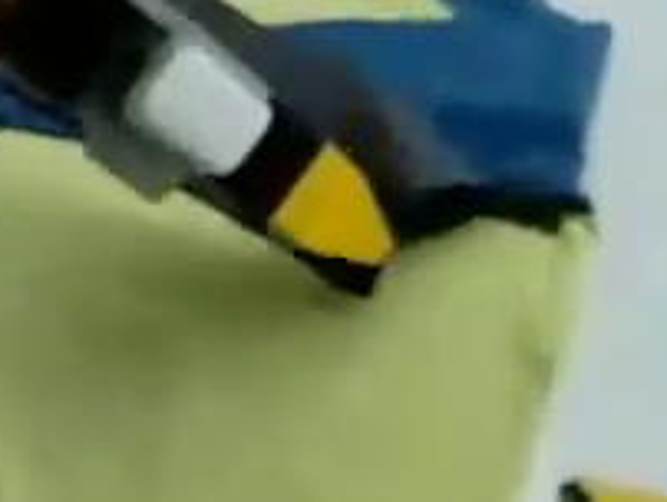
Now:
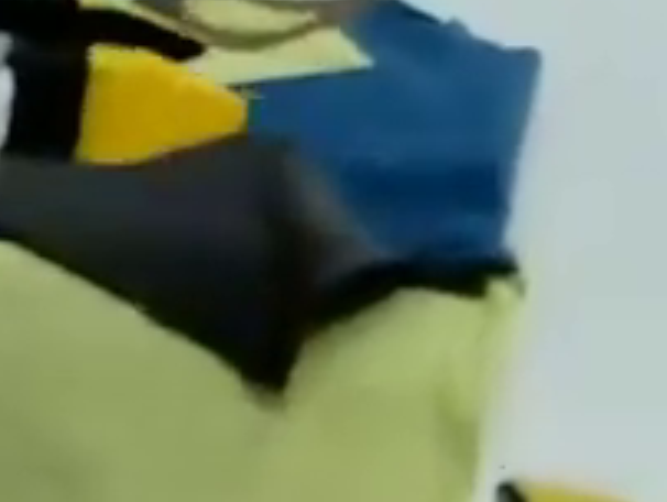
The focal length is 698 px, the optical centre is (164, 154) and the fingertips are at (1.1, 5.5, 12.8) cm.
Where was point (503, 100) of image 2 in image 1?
[579, 65]
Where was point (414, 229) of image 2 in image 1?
[495, 162]
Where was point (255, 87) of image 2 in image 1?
[339, 25]
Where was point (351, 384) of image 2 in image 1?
[430, 301]
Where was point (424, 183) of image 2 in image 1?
[504, 124]
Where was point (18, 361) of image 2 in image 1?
[88, 253]
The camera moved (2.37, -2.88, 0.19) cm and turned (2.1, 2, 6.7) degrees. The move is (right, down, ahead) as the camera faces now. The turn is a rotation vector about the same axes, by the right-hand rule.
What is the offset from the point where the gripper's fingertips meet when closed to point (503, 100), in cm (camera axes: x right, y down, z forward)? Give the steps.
In image 1: (579, 65)
Lens distortion: too large to triangulate
Estimated depth: about 28.6 cm
Right of the camera: about 15.2 cm
Down from the camera: about -2.4 cm
Offset = (right, down, depth) - fingertips = (15.2, -2.4, 28.6) - (1.1, 5.5, 12.8) = (14.1, -7.9, 15.8) cm
Would closing now pinch that exact spot? no
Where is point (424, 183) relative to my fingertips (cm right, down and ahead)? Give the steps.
In image 1: (504, 124)
Lens distortion: too large to triangulate
Estimated depth: about 26.2 cm
Right of the camera: about 10.2 cm
Down from the camera: about 1.1 cm
Offset = (right, down, depth) - fingertips = (10.2, 1.1, 26.2) - (1.1, 5.5, 12.8) = (9.1, -4.4, 13.4) cm
Would closing now pinch that exact spot? no
